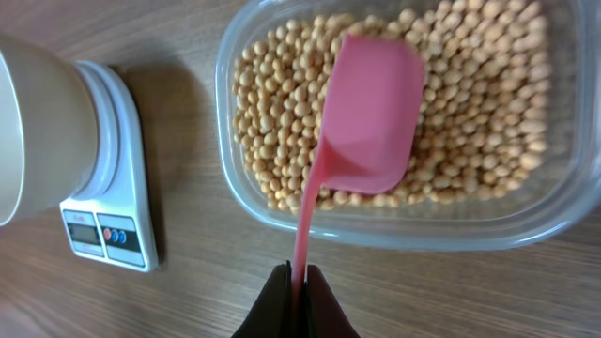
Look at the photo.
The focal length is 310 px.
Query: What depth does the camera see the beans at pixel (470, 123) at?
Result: 13.3 cm
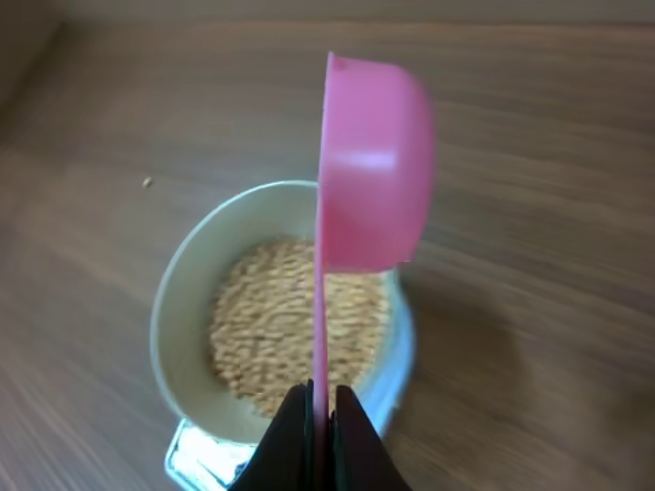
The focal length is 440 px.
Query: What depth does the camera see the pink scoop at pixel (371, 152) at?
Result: 12.0 cm
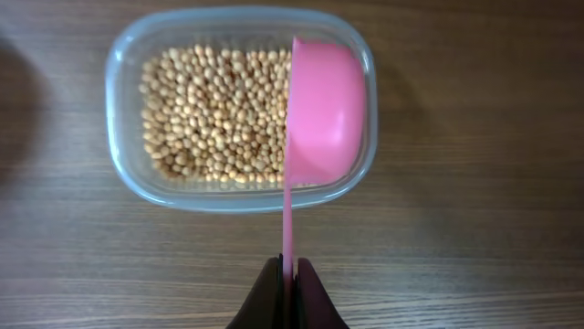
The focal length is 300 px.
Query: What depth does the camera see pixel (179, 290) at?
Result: 24.6 cm
